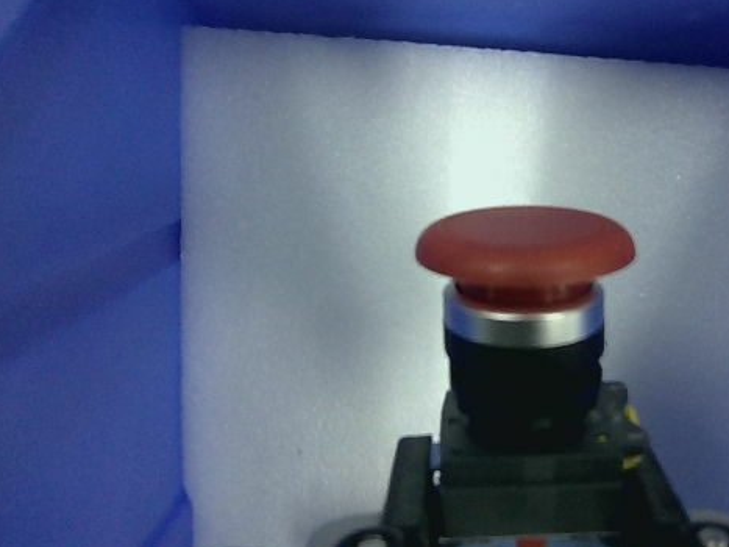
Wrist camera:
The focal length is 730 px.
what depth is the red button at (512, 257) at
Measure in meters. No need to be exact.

Depth: 0.13 meters.

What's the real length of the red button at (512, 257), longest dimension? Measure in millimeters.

42 millimeters.

